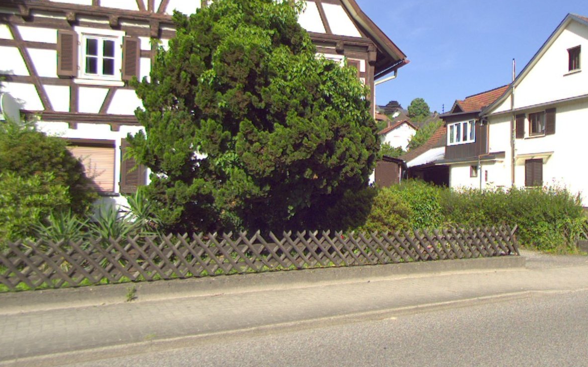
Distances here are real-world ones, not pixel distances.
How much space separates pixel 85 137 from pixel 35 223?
4.18 meters

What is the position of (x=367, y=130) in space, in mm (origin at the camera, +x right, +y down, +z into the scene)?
(1275, -879, 8302)

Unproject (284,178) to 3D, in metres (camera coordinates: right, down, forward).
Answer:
(-0.14, -0.08, 7.83)

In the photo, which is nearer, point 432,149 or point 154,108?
point 154,108

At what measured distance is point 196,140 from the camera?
7401mm

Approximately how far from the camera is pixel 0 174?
870 centimetres

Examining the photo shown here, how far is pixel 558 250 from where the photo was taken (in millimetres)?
11536

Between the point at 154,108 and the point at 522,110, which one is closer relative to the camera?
the point at 154,108

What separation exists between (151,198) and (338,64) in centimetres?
364

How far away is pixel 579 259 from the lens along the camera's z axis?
9419 mm

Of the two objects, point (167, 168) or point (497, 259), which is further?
point (497, 259)

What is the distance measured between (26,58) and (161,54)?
16.4 ft

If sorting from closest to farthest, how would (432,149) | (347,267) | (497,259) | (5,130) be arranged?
(347,267) < (497,259) < (5,130) < (432,149)

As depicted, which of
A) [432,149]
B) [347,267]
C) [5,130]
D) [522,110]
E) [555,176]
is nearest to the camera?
[347,267]

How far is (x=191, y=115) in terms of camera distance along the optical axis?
27.8 feet

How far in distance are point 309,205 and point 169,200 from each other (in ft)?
8.43

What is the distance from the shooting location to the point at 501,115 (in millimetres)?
24993

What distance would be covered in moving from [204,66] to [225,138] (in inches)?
49.9

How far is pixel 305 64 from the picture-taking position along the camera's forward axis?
7.46 m

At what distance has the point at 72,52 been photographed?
11268 mm

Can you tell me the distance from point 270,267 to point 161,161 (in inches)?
88.1

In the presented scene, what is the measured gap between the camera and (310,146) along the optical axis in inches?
275

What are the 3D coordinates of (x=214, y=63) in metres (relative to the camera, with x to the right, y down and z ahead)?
(-1.10, -1.62, 6.98)
